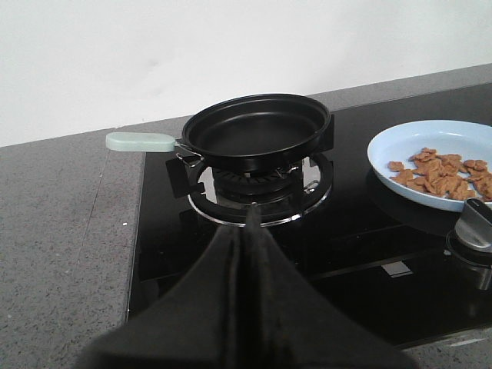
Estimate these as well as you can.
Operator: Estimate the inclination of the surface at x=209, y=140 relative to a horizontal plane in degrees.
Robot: 32°.
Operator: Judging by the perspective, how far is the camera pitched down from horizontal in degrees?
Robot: 34°.
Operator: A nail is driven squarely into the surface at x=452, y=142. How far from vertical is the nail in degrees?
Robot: 7°.
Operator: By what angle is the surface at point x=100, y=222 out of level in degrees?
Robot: 0°.
